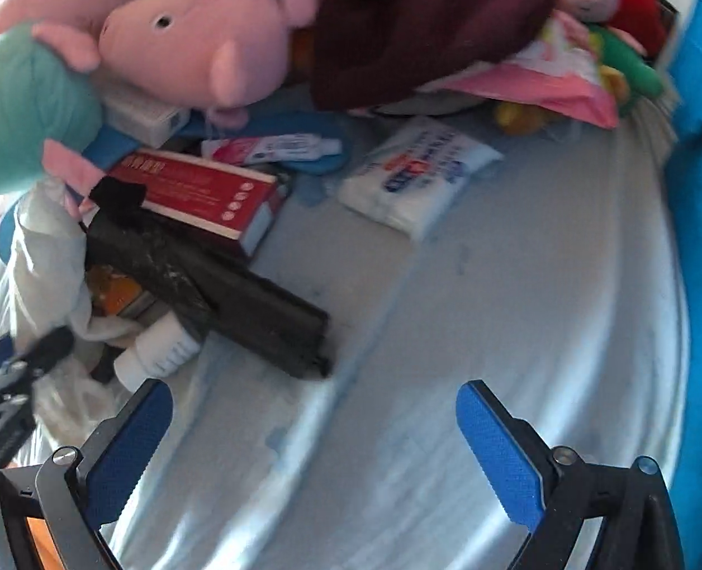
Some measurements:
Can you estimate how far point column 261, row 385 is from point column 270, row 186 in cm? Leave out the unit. 9.6
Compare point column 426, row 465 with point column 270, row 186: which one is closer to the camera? point column 426, row 465
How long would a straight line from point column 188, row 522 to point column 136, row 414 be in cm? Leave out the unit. 7.2
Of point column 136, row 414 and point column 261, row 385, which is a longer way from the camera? point column 261, row 385
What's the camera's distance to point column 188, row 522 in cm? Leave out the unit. 11.0
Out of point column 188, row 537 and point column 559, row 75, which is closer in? point column 188, row 537
